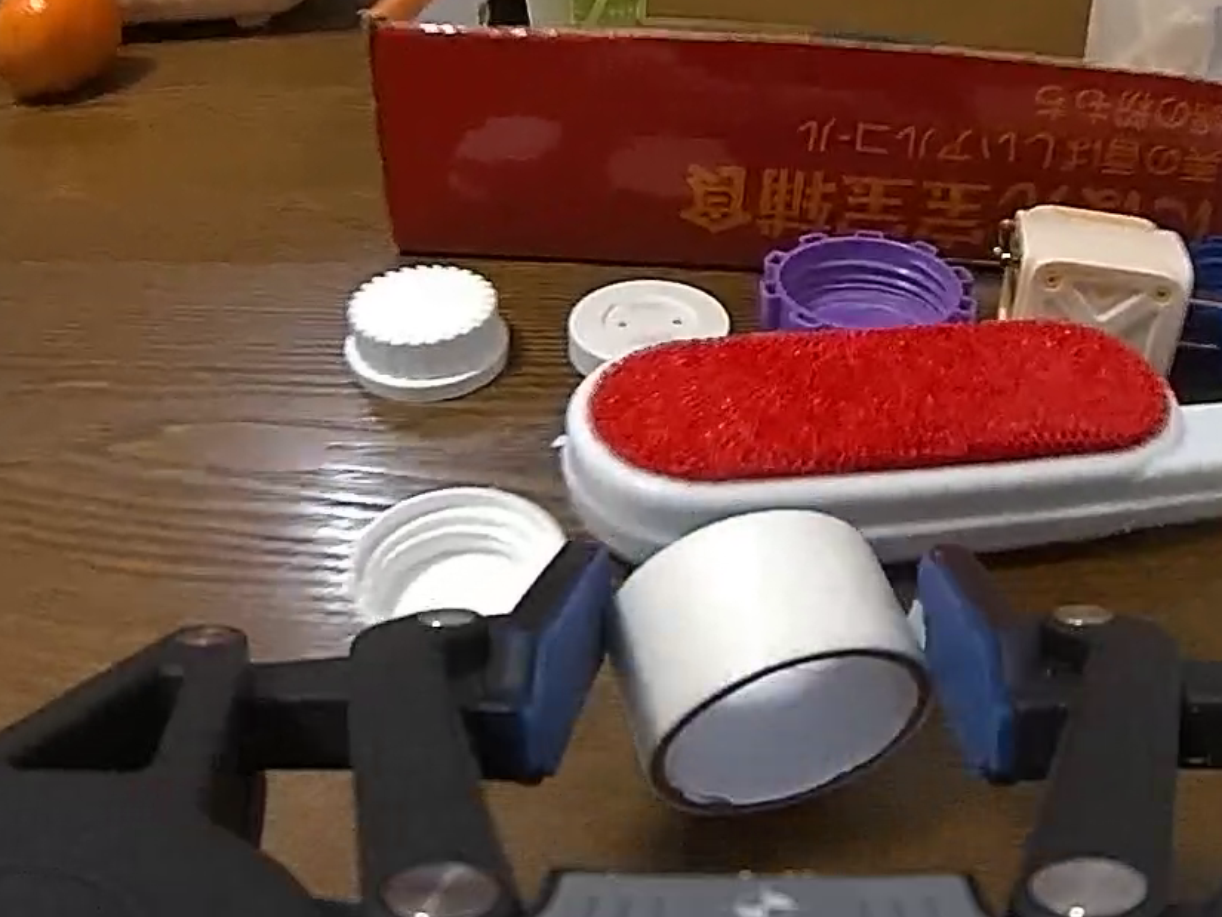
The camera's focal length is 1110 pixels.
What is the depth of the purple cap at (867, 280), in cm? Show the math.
Actual size ~ 5.4 cm
Endpoints: (762, 280), (970, 280)
Apparent size = 970 - 762 = 208 px
Distance = focal length * actual size / apparent size = 1110 * 5.4 / 208 = 28.8 cm
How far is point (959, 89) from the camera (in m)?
0.286
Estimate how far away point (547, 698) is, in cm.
10.9
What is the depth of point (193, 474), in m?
0.225
